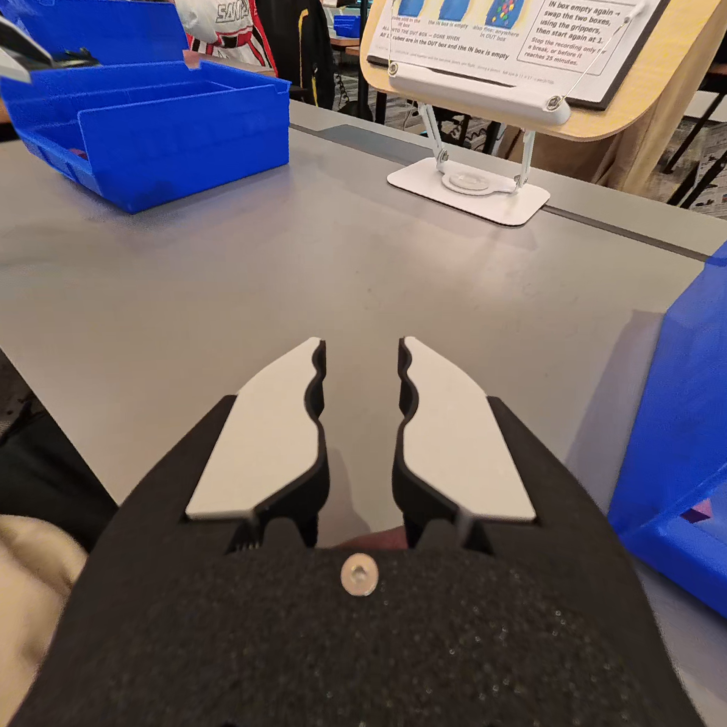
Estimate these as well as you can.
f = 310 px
**In this picture, how far from the camera is the spot at <105, 514> (mm)?**
287

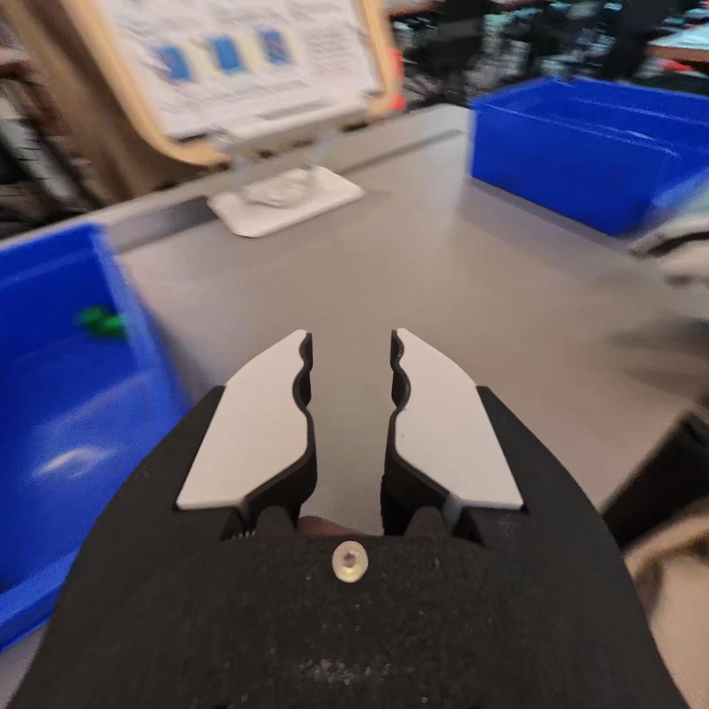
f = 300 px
**In this picture, how far from the camera is the spot at <702, 286> (mm)?**
328

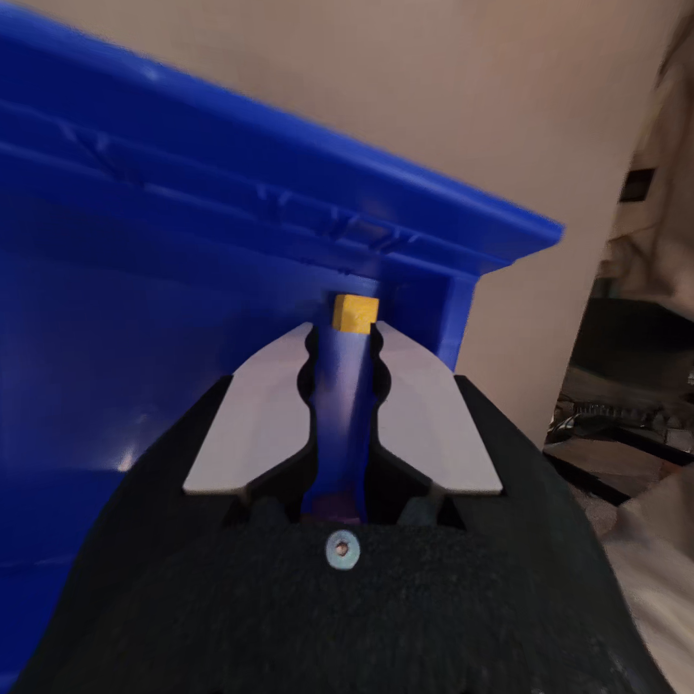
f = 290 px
**In this picture, how far from the camera is the spot at <479, 143> (mm)?**
187

